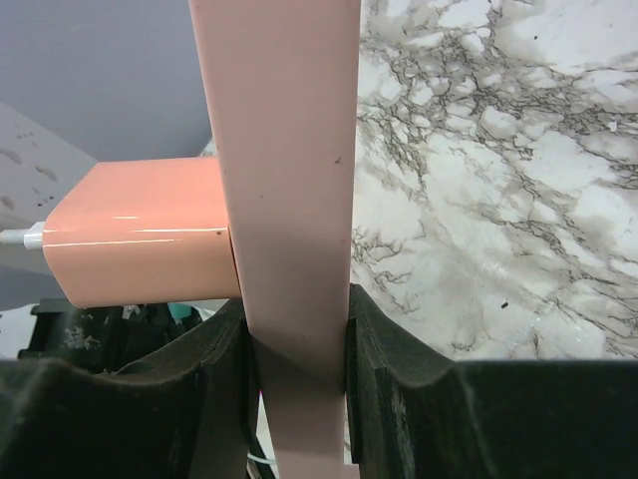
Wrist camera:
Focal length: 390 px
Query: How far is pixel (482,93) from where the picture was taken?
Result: It's roughly 14.1 in from the lens.
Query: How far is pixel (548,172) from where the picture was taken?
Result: It's roughly 11.8 in from the lens.
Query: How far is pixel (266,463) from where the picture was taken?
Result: It's roughly 14.1 in from the lens.
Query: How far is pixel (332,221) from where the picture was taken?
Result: It's roughly 3.3 in from the lens.
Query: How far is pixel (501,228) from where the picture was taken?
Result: It's roughly 12.1 in from the lens.
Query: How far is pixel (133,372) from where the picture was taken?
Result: It's roughly 2.7 in from the lens.
